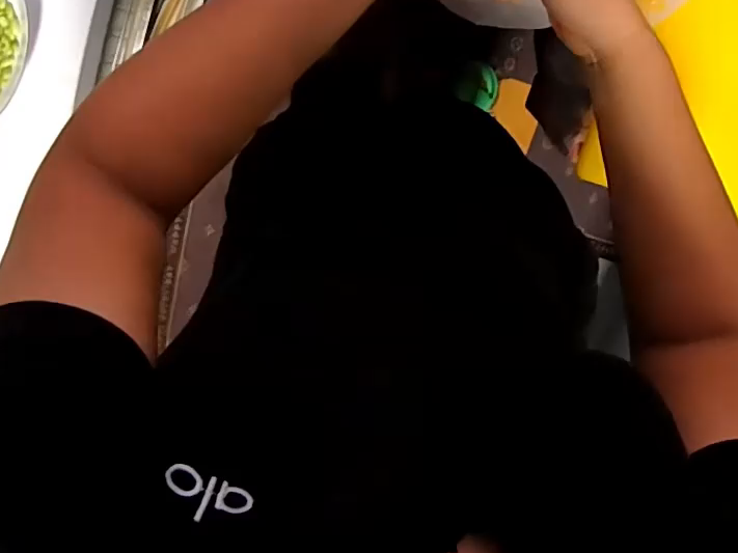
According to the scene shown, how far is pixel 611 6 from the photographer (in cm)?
31.4

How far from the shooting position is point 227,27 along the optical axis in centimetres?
30.8

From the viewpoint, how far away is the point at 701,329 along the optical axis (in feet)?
1.04

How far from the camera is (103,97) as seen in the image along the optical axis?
317 millimetres

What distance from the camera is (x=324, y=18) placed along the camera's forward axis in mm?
328

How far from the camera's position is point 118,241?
0.29 metres

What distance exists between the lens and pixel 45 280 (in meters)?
0.27
